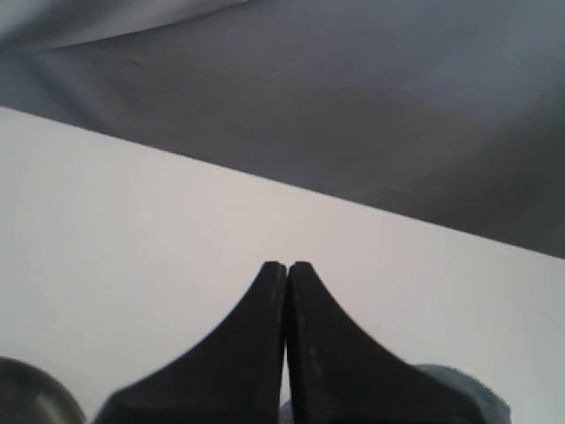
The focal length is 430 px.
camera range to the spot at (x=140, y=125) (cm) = 118
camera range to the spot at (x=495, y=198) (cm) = 96
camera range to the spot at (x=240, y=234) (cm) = 48
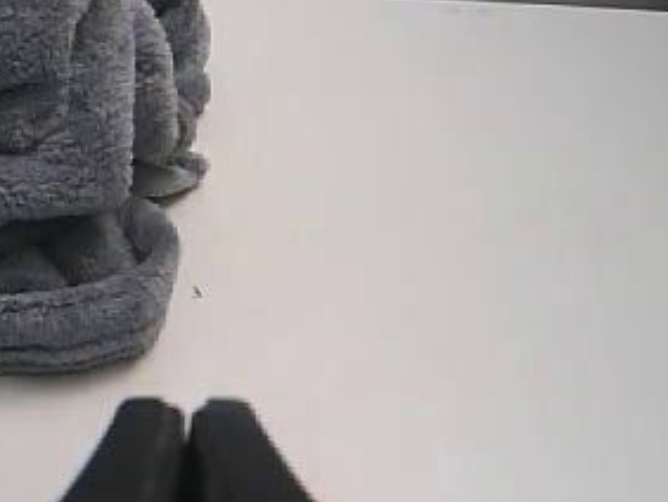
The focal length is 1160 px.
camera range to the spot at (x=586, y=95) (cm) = 61
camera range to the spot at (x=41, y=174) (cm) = 37
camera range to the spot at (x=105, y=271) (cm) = 40
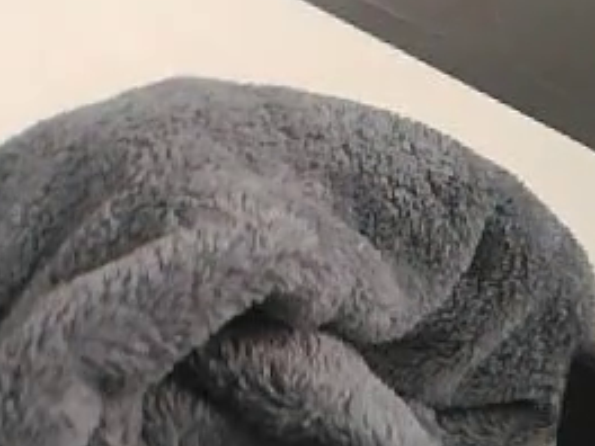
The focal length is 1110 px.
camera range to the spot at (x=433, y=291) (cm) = 27
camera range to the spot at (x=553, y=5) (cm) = 92
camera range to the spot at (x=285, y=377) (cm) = 22
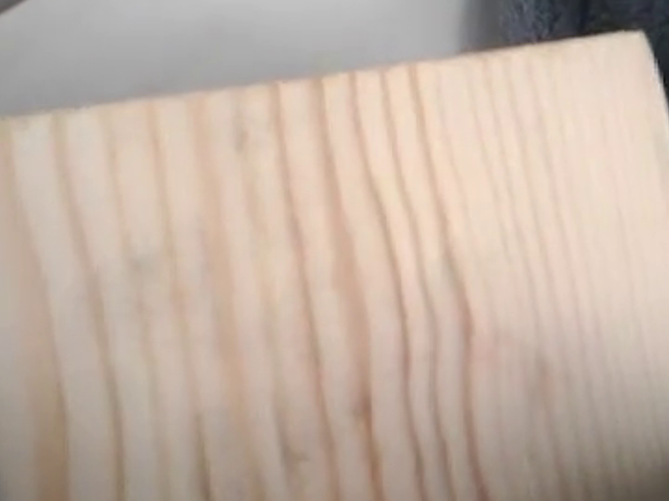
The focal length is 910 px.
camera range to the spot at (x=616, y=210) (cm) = 10
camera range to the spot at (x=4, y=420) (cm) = 9
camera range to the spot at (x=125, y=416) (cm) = 10
